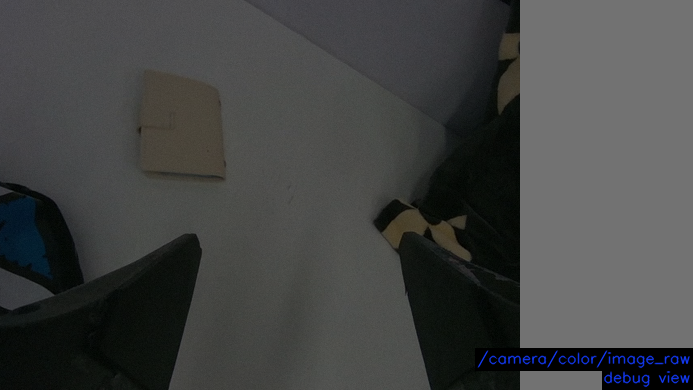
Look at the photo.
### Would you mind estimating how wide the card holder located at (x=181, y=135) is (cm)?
The card holder located at (x=181, y=135): about 7.7 cm.

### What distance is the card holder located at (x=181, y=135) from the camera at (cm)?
It's 32.8 cm away.

